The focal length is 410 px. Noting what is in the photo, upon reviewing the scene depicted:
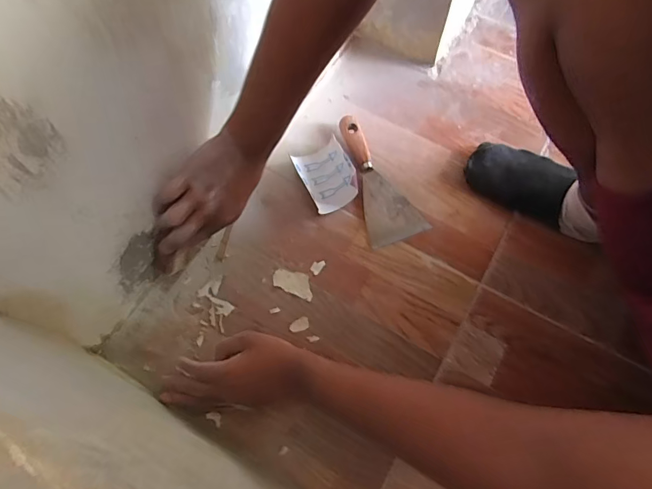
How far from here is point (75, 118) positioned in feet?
1.037

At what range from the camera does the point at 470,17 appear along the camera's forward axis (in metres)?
0.744

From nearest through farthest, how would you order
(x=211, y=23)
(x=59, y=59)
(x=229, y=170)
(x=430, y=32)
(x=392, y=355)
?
(x=59, y=59) → (x=211, y=23) → (x=229, y=170) → (x=392, y=355) → (x=430, y=32)

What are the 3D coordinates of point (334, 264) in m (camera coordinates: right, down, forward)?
(0.011, 0.027, 0.547)

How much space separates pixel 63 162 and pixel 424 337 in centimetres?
42.0

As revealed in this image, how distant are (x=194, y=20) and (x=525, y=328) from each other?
500 mm

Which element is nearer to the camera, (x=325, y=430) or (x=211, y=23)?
(x=211, y=23)

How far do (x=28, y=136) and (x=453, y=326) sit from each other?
47.0 centimetres

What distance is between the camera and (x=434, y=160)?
611 millimetres

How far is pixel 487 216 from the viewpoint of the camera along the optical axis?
58.0cm

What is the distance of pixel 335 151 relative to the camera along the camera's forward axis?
0.597 meters

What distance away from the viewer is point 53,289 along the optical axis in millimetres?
384

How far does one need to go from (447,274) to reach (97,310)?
0.429 m

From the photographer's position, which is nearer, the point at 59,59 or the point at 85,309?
the point at 59,59

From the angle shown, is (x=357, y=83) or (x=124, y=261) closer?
(x=124, y=261)

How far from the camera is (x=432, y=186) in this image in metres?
0.594

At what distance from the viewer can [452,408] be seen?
304mm

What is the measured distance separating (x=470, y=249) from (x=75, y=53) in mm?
484

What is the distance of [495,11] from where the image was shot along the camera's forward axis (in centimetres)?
75.5

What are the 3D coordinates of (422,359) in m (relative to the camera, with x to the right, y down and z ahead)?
(0.117, 0.139, 0.498)

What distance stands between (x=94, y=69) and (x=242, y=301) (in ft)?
1.000

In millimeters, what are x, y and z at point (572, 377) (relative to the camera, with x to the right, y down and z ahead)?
(285, 154, 476)

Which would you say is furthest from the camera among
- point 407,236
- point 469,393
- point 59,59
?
point 407,236
